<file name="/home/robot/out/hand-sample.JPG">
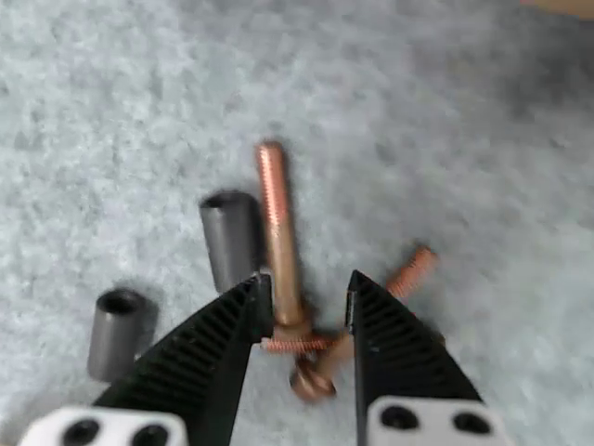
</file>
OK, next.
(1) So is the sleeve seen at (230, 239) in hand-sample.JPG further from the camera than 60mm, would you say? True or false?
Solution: True.
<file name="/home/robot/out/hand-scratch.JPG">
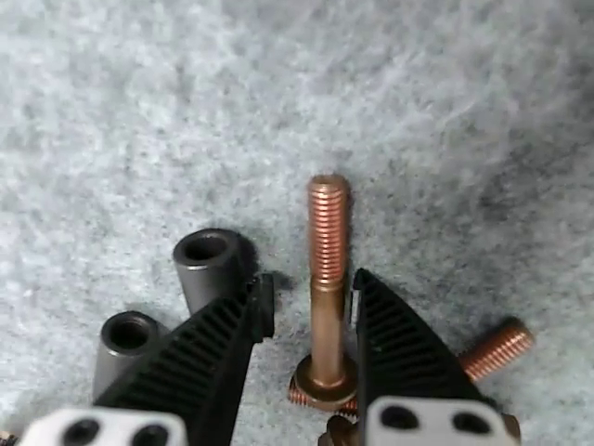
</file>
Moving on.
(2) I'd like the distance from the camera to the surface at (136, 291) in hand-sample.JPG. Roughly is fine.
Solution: 164mm.
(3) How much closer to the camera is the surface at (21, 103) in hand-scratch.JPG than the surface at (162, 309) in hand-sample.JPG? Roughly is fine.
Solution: 62mm.
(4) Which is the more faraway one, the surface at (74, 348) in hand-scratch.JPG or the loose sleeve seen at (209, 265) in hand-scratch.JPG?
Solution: The surface at (74, 348) in hand-scratch.JPG.
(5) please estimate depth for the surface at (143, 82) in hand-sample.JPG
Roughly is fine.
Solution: 131mm.
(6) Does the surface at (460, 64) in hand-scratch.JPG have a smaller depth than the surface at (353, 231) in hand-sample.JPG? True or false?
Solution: True.
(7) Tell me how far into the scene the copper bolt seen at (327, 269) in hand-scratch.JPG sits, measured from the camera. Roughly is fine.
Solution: 116mm.
